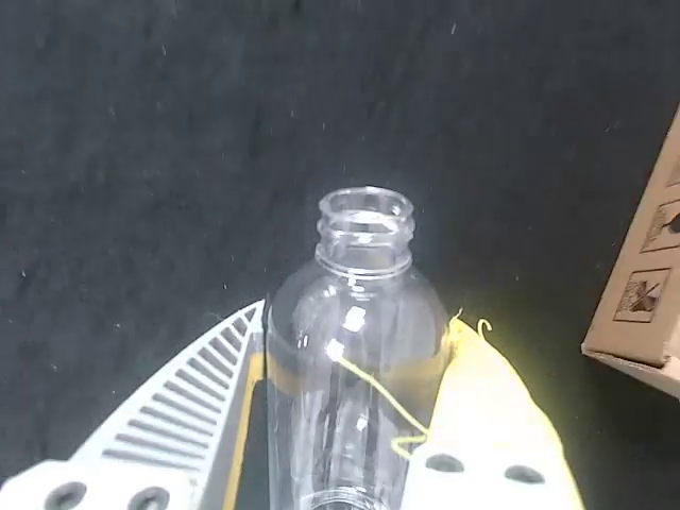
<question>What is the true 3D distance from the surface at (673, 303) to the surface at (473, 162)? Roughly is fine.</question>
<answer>9 cm</answer>
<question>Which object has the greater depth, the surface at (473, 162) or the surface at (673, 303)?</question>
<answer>the surface at (473, 162)</answer>
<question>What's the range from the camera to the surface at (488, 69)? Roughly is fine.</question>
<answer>22 cm</answer>
